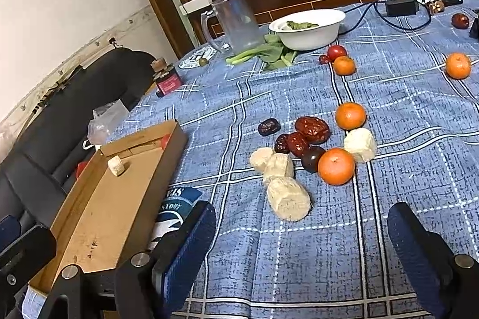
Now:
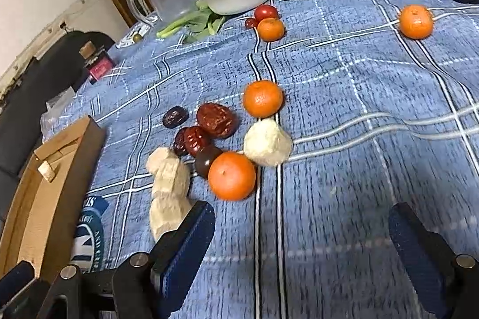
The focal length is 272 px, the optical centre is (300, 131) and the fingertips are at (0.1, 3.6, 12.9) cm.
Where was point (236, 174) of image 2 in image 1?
[345, 163]
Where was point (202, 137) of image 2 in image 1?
[304, 140]
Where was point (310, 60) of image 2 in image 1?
[383, 90]
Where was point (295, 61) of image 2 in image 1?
[371, 90]
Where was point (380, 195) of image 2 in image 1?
[443, 178]
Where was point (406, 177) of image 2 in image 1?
[460, 166]
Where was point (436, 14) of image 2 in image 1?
[472, 60]
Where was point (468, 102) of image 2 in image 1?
out of view
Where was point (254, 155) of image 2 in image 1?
[354, 151]
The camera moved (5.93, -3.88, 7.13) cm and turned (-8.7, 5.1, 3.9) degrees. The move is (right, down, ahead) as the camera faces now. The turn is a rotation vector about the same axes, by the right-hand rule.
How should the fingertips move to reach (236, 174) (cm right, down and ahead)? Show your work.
In image 1: (345, 163)
Lens distortion: small
Corrected for the turn = (345, 163) rotated by (8.7, -5.1, -3.9) degrees = (321, 119)
Parallax in x = 321 − 236 = 85 px
Pixels from centre = 321 − 300 = 21 px
Depth = (focal length × move right − pixels from centre × move ahead) ÷ parallax = (272 × 5.93 − 21 × 7.13) ÷ 85 = (1612.96 − 149.73) ÷ 85 = 1463.23 ÷ 85 = 17.2 cm
Right of the camera ≈ -4.2 cm
Down from the camera ≈ 2.8 cm
From the fingertips = (right, down, depth) − fingertips = (-4.2, 2.8, 17.2) − (0.1, 3.6, 12.9) = (-4.3, -0.8, 4.3) cm
Between the fingers? no
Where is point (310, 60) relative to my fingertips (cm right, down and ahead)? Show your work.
In image 1: (383, 90)
Lens distortion: too large to triangulate
Depth by eye ≈ 24.8 cm
Right of the camera ≈ 1.0 cm
Down from the camera ≈ -6.7 cm
From the fingertips = (right, down, depth) − fingertips = (1.0, -6.7, 24.8) − (0.1, 3.6, 12.9) = (0.9, -10.3, 11.9) cm
Between the fingers? no
